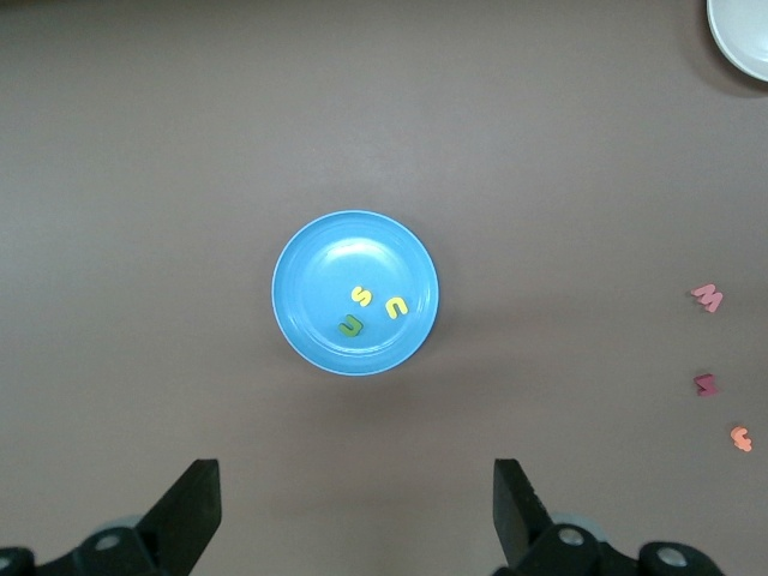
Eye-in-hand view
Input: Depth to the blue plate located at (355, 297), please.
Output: Roughly 56.7 centimeters
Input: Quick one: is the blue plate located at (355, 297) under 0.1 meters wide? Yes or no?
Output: No
